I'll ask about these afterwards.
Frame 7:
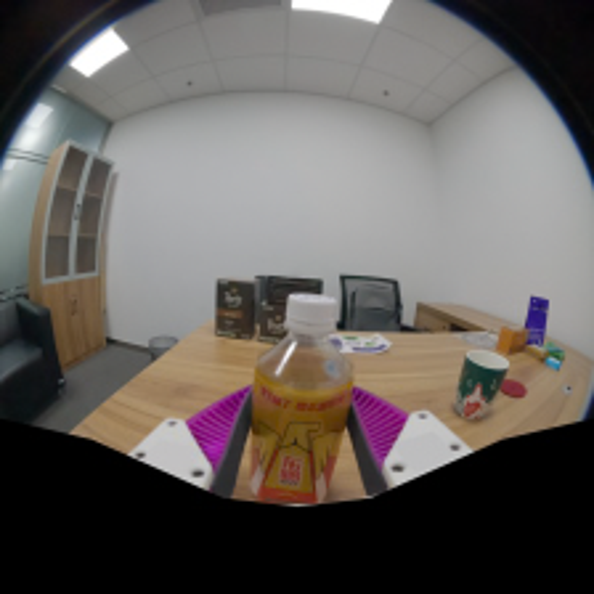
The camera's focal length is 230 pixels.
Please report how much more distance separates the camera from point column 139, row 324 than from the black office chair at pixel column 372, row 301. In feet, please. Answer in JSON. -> {"result_ft": 1.3}
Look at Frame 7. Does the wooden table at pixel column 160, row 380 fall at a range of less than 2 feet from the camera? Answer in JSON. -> {"result": true}
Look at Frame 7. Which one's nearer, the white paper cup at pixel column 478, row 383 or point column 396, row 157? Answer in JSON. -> {"result": "white paper cup at pixel column 478, row 383"}
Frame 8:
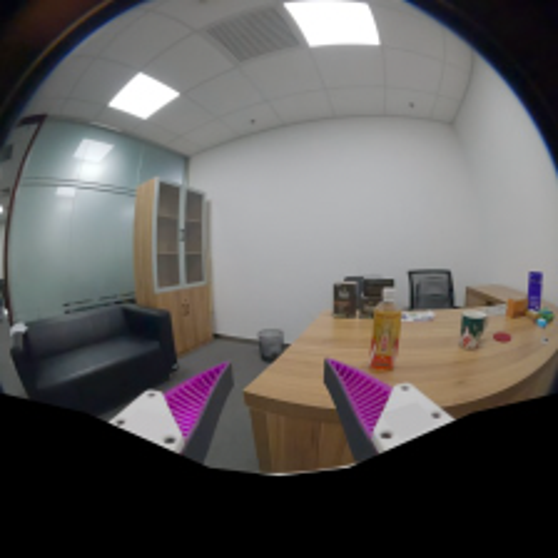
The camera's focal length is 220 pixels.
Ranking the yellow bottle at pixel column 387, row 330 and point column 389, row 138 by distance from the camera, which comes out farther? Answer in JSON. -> {"result": "point column 389, row 138"}
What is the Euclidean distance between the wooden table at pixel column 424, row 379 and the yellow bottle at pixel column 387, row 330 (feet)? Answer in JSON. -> {"result_ft": 0.5}
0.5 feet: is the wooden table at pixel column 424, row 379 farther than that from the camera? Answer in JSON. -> {"result": true}
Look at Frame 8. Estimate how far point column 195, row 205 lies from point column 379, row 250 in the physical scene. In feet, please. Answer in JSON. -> {"result_ft": 6.5}
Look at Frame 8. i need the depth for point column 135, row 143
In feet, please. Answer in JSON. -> {"result_ft": 5.4}
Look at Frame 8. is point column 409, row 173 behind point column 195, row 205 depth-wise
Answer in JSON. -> {"result": false}
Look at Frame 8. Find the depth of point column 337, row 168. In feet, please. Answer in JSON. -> {"result_ft": 6.3}
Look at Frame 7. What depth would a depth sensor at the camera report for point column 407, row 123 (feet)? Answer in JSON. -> {"result_ft": 5.3}
